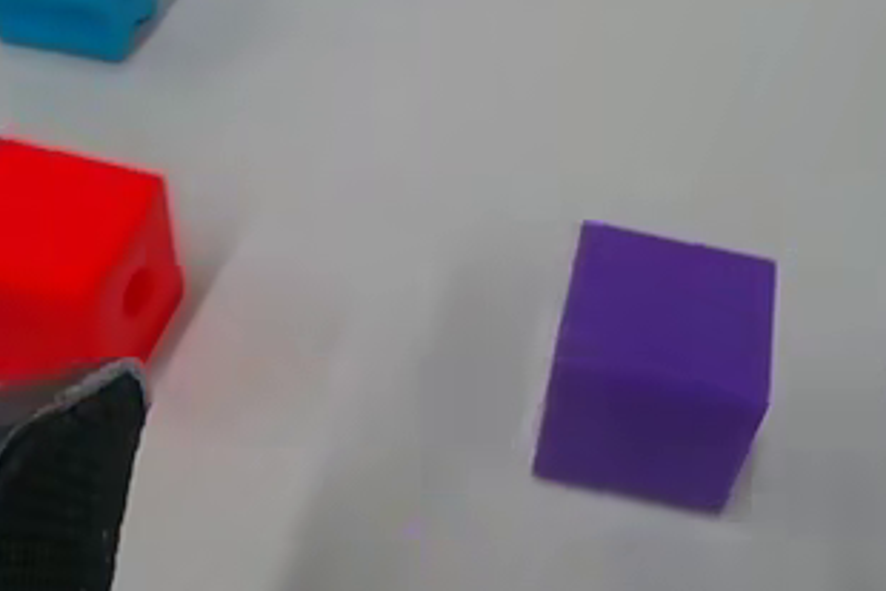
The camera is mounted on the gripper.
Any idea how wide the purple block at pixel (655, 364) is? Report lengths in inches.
1.1 in
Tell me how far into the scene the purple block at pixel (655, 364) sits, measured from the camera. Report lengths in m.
0.146 m
